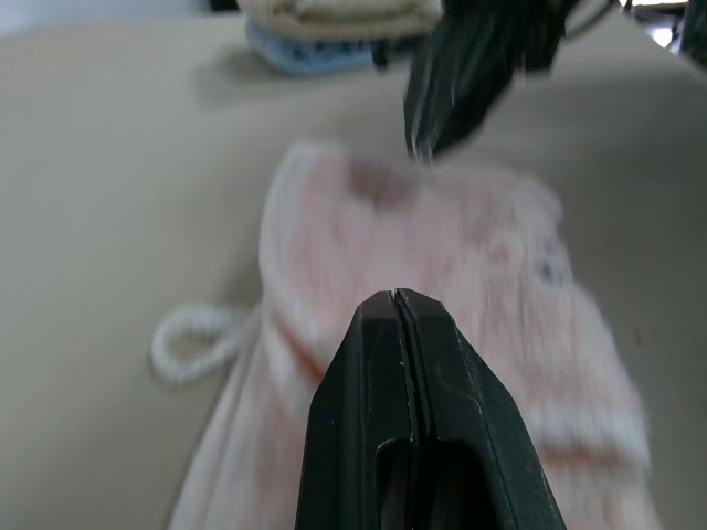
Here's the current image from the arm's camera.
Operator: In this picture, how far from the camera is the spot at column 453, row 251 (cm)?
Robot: The depth is 15.1 centimeters.
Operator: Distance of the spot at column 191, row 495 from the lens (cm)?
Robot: Somewhere near 11.8 centimeters.
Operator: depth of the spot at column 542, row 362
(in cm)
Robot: About 10.4 centimeters from the camera.
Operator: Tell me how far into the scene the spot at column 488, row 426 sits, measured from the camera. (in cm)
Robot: Roughly 5.9 centimeters.
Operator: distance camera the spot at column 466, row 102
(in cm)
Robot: 13.6 centimeters, roughly.
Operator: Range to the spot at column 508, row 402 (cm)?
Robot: Estimated at 6.4 centimeters.
